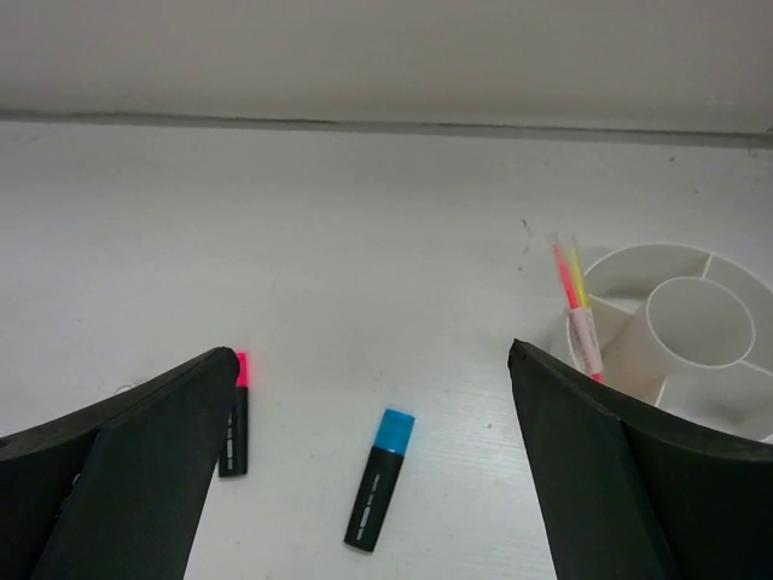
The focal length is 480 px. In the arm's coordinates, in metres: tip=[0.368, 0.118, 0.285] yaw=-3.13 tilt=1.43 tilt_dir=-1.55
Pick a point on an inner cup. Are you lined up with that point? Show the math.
Inner cup: pixel (696, 317)
Where the gripper would land if lowered vertically: (420, 494)
Offset right in the image ≈ 0.197 m
Offset up in the image ≈ 0.092 m
Image right, in the arm's axes = (cos(yaw), sin(yaw)) = (cos(-3.13), sin(-3.13)) = (-1.000, -0.012)
Image up, in the arm's axes = (-sin(yaw), cos(yaw)) = (0.012, -1.000)
Move = offset right * image right + offset up * image up = 0.197 * (-1.000, -0.012) + 0.092 * (0.012, -1.000) = (-0.196, -0.094) m
Goal = tip + move = (0.368, 0.118) + (-0.196, -0.094) = (0.172, 0.024) m
Distance to move = sqrt((-0.196)^2 + (-0.094)^2) = 0.217 m
Lined up (within 0.02 m)? 0.217 >= 0.02, so no
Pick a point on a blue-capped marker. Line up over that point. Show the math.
Blue-capped marker: pixel (384, 462)
Where the gripper would land if lowered vertically: (420, 494)
Offset right in the image ≈ -0.027 m
Offset up in the image ≈ 0.022 m
Image right, in the arm's axes = (cos(yaw), sin(yaw)) = (cos(-3.13), sin(-3.13)) = (-1.000, -0.012)
Image up, in the arm's axes = (-sin(yaw), cos(yaw)) = (0.012, -1.000)
Move = offset right * image right + offset up * image up = -0.027 * (-1.000, -0.012) + 0.022 * (0.012, -1.000) = (0.027, -0.022) m
Goal = tip + move = (0.368, 0.118) + (0.027, -0.022) = (0.395, 0.096) m
Distance to move = sqrt(0.027^2 + (-0.022)^2) = 0.035 m
Lined up before moving (within 0.02 m)? 0.035 >= 0.02, so no
